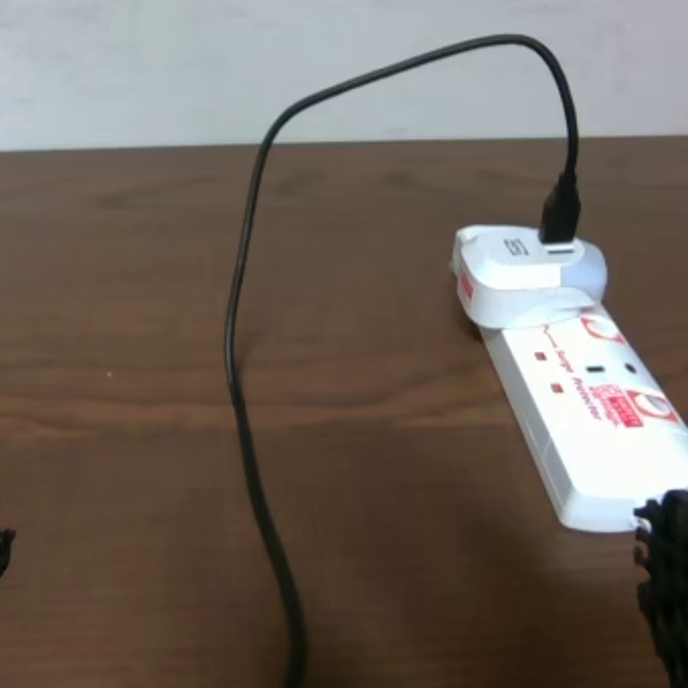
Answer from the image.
Fingertips to the white adapter at x=616, y=448: how far? Measure in cm.
=> 20.6
Give me the fingertip distance to the black plug at x=561, y=211. Measure in cm.
=> 27.0
